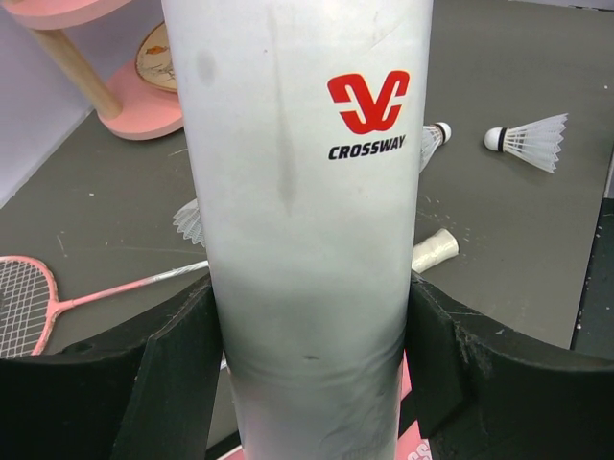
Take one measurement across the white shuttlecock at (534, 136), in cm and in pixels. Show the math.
Actual span ≈ 6.4 cm
Endpoints: (500, 127), (558, 143)
Span in the image = √((558 - 500)² + (143 - 127)²) = 60 px
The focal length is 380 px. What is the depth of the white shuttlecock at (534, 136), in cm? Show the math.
Distance from the camera = focal length × actual span / span in the image = 380 × 6.4 / 60 = 40.5 cm
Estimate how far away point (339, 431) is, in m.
0.115
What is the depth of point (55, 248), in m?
0.473
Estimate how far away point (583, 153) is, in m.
0.428
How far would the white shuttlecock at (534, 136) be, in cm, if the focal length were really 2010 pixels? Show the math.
Distance from the camera = focal length × actual span / span in the image = 2010 × 6.4 / 60 = 214.4 cm
